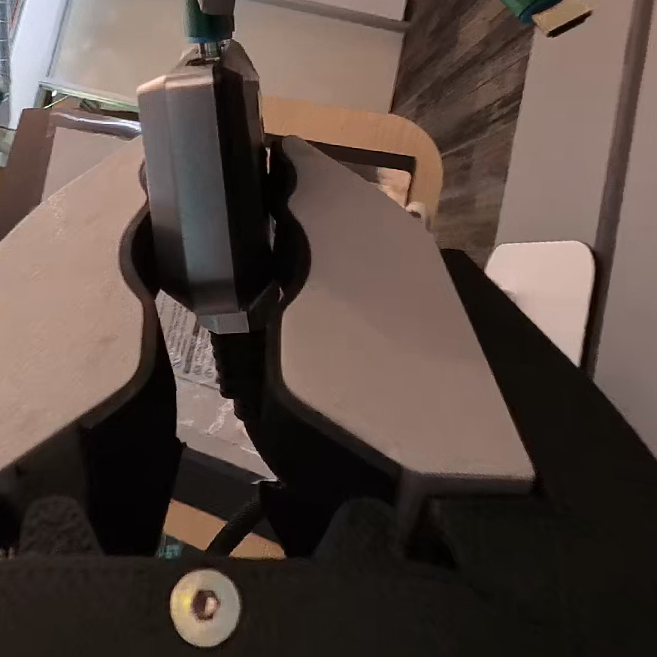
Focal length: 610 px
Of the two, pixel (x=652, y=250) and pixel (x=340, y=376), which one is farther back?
pixel (x=652, y=250)

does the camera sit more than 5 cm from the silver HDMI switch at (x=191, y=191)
Yep.

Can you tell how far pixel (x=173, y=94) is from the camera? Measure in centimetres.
8.3

